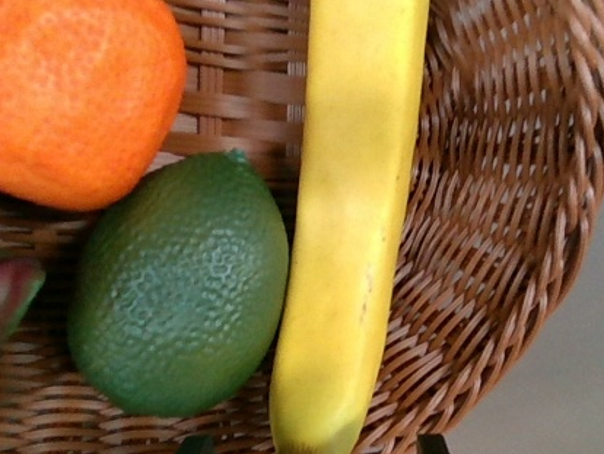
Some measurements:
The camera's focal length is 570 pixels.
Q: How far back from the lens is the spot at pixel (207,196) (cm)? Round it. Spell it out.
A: seventeen centimetres
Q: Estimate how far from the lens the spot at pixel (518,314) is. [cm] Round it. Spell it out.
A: eighteen centimetres
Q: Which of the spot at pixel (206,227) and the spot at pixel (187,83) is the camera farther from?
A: the spot at pixel (187,83)
